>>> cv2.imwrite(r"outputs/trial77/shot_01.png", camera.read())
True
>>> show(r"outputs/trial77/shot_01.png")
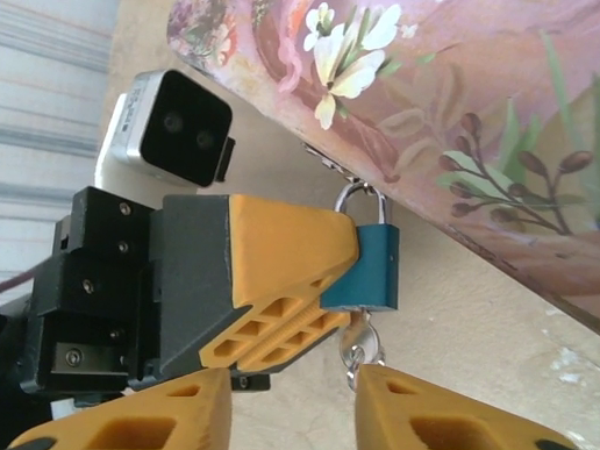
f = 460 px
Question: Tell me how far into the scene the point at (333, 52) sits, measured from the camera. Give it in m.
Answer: The camera is 0.119 meters from the point at (333, 52).

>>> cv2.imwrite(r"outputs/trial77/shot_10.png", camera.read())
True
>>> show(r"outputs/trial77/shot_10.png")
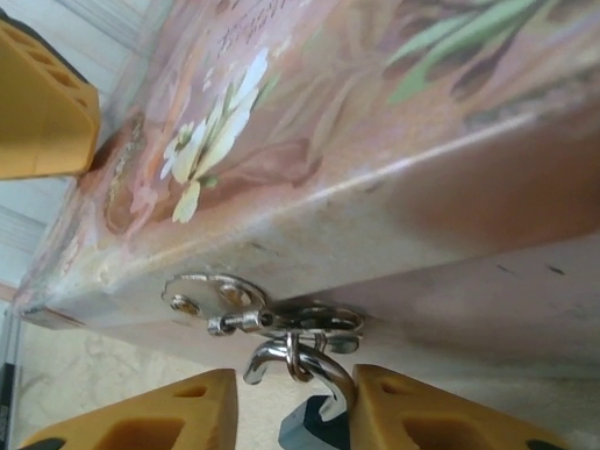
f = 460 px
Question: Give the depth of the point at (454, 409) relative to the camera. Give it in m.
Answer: Close to 0.074 meters.

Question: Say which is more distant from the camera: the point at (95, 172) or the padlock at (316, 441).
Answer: The point at (95, 172), I'd say.

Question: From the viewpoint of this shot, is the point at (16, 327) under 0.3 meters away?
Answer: No.

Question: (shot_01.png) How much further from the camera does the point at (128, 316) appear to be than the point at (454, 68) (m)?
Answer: I'd say 0.067 meters.

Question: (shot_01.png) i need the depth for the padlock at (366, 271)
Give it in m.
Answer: 0.133 meters, roughly.

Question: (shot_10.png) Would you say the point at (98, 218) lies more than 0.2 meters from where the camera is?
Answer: No.

